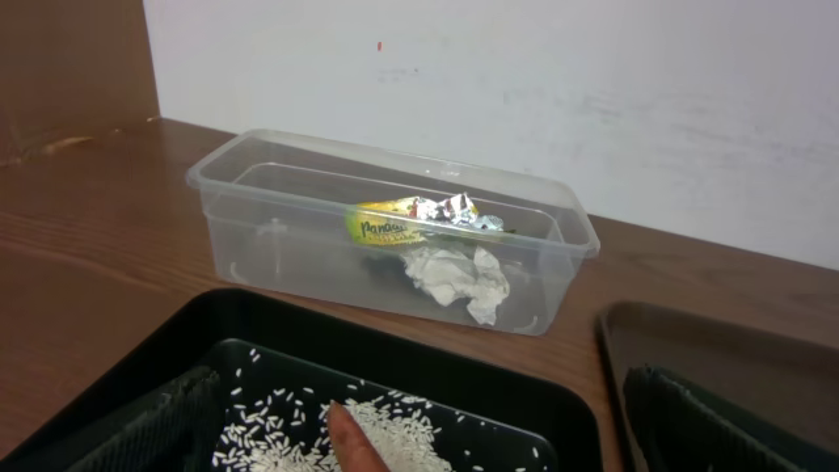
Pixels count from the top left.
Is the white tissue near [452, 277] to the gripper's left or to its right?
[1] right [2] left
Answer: 1
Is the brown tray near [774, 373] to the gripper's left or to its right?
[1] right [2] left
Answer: 1
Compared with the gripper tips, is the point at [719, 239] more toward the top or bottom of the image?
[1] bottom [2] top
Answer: 2
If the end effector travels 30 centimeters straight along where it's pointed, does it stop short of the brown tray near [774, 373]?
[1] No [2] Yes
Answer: 1
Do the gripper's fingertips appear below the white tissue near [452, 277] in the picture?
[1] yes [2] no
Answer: 1
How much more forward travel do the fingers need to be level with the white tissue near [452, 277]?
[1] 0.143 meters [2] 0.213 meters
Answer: 2
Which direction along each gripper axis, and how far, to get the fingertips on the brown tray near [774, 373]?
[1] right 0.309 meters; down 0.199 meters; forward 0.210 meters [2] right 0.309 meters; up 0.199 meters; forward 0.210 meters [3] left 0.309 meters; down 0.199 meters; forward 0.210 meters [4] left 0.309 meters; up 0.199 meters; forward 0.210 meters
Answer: 1
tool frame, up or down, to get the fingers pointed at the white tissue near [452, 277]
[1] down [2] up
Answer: 1
